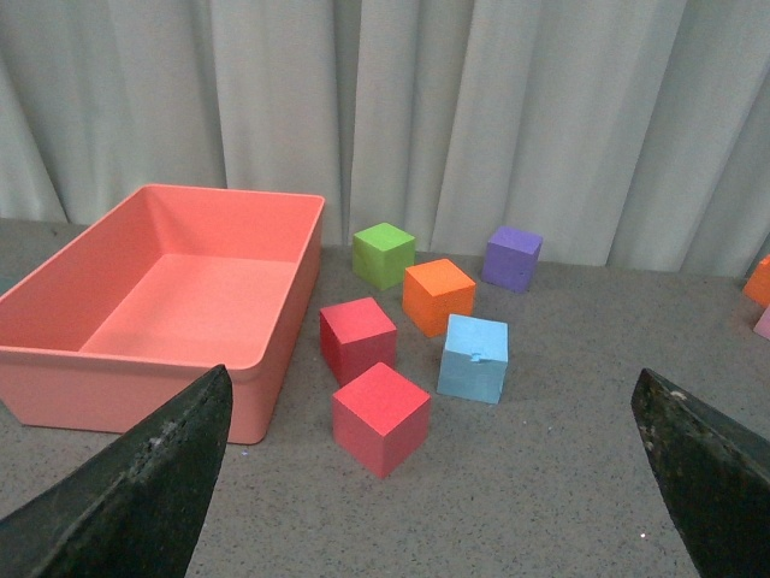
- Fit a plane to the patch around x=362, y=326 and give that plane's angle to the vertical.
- Roughly 90 degrees.
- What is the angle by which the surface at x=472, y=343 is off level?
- Roughly 1 degree.
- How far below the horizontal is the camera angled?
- Roughly 33 degrees.
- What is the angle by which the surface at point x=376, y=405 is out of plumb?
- Roughly 89 degrees.
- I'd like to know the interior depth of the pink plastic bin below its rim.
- Roughly 9.8cm.
